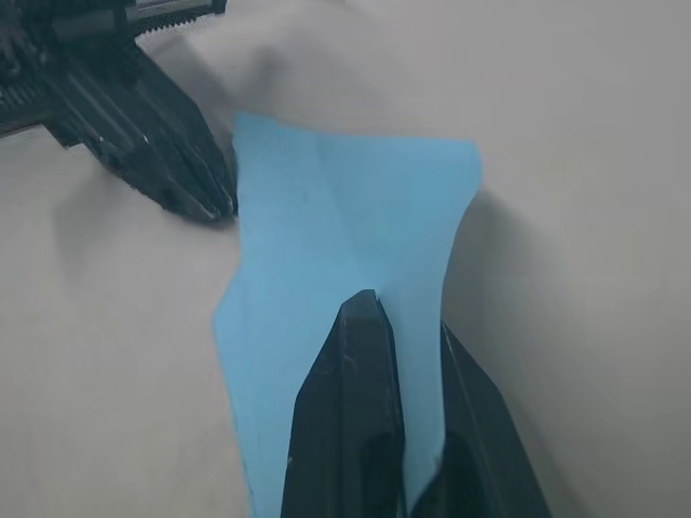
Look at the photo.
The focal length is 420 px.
The point at column 365, row 57 or the point at column 393, row 426: which one is farther away from the camera?
point at column 365, row 57
The point at column 238, row 299 to the point at column 365, row 57, how far? (Unit: cm) No need to be exact. Digits only.
11
Find out if the point at column 303, row 295 is farther than 6.3 centimeters from the camera
Return a boolean.
True
In the actual world, the point at column 541, row 288 is how far from the point at column 46, row 112? (Unit: cm) No need to be exact. Digits only.
15
closest to cam between the point at column 541, row 288 and the point at column 134, row 178?
point at column 541, row 288
Tell me the distance from the viewpoint to the point at column 238, row 299. (Unit: cm) No need to be exact. Digits only.
11
Camera distance of the point at column 46, row 112? (Unit: cm) No need to be exact. Digits only.
13
Quick check: how far is the point at column 134, row 178 from the point at column 393, row 426? (Unit: cm) No need to be exact. Digits only.
11
